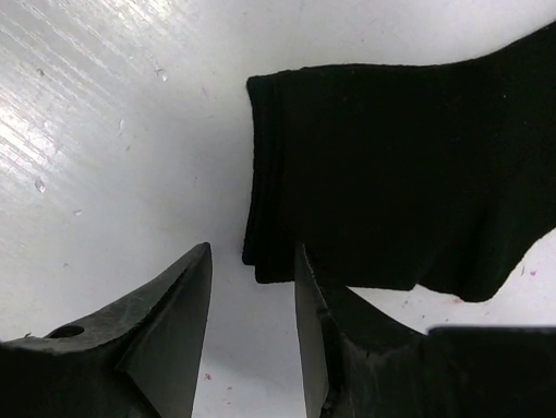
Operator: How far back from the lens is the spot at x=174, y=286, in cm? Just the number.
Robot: 10.3
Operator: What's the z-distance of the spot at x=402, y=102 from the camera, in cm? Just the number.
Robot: 16.2
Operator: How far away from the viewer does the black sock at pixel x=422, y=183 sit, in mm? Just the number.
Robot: 172
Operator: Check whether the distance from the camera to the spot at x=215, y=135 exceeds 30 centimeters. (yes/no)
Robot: no
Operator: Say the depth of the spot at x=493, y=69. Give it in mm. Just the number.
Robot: 169
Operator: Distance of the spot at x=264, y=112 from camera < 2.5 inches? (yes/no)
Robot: no
